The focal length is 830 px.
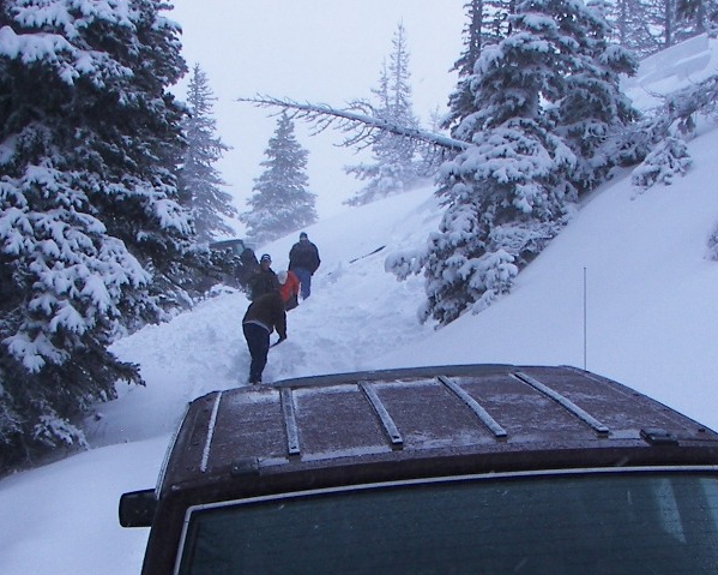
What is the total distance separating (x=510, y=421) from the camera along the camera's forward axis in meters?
2.39

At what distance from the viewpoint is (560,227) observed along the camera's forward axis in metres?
16.6

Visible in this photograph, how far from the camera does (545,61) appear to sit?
643 inches

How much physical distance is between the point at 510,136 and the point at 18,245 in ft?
30.7

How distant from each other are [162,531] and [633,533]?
1189 mm

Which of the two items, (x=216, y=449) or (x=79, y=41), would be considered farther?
(x=79, y=41)

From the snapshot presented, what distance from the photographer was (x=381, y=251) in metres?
29.7

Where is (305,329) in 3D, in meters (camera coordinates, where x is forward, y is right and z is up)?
(19.66, -1.28, -1.00)

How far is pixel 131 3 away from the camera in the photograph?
11.9m

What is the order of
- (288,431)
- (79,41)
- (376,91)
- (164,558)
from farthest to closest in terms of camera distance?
(376,91)
(79,41)
(288,431)
(164,558)

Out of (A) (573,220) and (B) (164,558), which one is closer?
(B) (164,558)

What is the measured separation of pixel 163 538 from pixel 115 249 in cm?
971

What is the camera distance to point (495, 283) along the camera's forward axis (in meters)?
14.7

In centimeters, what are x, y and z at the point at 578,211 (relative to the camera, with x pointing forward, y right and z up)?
(1749, 460, 158)

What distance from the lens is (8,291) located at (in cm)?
1146

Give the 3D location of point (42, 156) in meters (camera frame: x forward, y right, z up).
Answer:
(11.49, -4.43, 1.83)

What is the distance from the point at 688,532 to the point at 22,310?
10483mm

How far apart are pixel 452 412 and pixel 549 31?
593 inches

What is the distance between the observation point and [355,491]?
2.02 metres

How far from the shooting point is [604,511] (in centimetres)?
213

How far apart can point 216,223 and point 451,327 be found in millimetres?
33754

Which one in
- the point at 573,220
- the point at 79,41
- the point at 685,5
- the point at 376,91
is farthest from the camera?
the point at 376,91

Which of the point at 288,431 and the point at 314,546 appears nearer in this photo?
the point at 314,546
